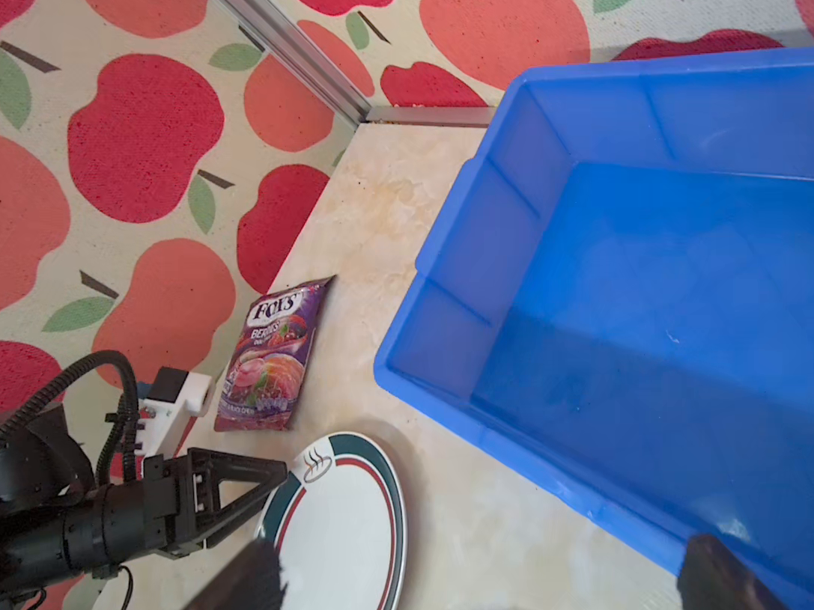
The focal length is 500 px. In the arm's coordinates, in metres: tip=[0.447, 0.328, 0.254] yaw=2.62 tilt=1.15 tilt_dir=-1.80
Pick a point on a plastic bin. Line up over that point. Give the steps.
Plastic bin: pixel (743, 313)
Spot straight below the gripper: (722, 607)
Offset right in the picture: about 0.052 m
Offset up in the picture: about 0.142 m
Picture right, in the arm's axes = (cos(yaw), sin(yaw)) = (cos(2.62), sin(2.62)) = (-0.867, 0.498)
Picture up, in the arm's axes = (-sin(yaw), cos(yaw)) = (-0.498, -0.867)
Move = offset right * picture right + offset up * picture up = 0.052 * (-0.867, 0.498) + 0.142 * (-0.498, -0.867) = (-0.116, -0.097) m
Target = tip + move = (0.447, 0.328) + (-0.116, -0.097) = (0.331, 0.231) m
Length of the move = sqrt((-0.116)^2 + (-0.097)^2) = 0.151 m
Lined up to begin with (within 0.02 m)? 0.151 >= 0.02, so no
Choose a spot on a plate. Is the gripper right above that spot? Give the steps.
Plate: pixel (333, 519)
Spot straight below the gripper: (722, 607)
Offset right in the picture: about -0.297 m
Offset up in the picture: about 0.069 m
Picture right, in the arm's axes = (cos(yaw), sin(yaw)) = (cos(2.62), sin(2.62)) = (-0.867, 0.498)
Picture up, in the arm's axes = (-sin(yaw), cos(yaw)) = (-0.498, -0.867)
Move = offset right * picture right + offset up * picture up = -0.297 * (-0.867, 0.498) + 0.069 * (-0.498, -0.867) = (0.223, -0.208) m
Target = tip + move = (0.447, 0.328) + (0.223, -0.208) = (0.670, 0.120) m
Length of the move = sqrt(0.223^2 + (-0.208)^2) = 0.305 m
Lined up (within 0.02 m)? 0.305 >= 0.02, so no
